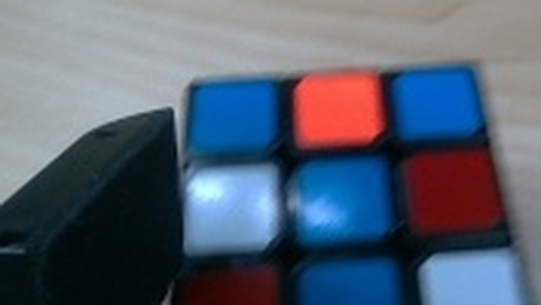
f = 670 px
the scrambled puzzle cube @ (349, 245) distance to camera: 10.2 cm.
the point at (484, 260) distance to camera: 9.9 cm.
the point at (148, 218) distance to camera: 8.2 cm.
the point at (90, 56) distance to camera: 21.0 cm.
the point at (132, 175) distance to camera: 7.8 cm.
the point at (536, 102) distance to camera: 18.2 cm.
